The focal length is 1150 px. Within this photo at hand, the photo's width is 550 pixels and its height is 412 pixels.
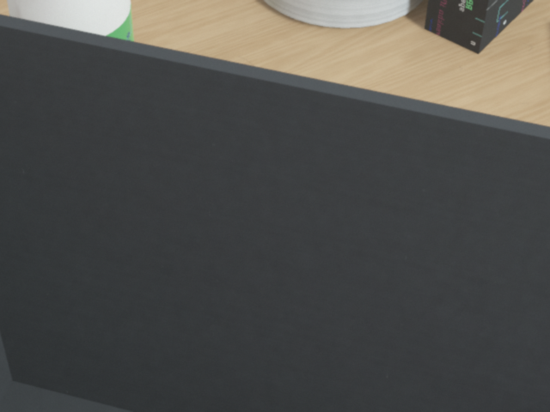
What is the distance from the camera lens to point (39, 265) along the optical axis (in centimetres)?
47.0

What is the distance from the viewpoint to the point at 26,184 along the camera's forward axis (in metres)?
0.43

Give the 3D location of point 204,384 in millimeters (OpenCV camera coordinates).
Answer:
(-30, 78, 499)

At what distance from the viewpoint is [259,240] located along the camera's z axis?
420 millimetres

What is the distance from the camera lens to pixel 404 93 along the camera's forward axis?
0.69 meters

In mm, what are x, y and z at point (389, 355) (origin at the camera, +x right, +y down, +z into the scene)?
(45, 59, 448)

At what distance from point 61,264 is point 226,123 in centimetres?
12.1

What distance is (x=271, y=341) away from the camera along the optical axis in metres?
0.46

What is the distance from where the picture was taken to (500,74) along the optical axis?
70.9 cm

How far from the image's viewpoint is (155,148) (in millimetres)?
401

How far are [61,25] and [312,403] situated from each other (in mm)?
217

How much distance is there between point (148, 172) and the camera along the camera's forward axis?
411mm

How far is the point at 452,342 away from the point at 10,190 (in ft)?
0.58

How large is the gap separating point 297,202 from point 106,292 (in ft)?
0.36

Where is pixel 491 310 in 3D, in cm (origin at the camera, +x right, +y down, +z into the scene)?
(7.8, 3.8, 41.2)

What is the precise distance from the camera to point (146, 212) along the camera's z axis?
427 mm

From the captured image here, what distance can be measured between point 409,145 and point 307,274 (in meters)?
0.08
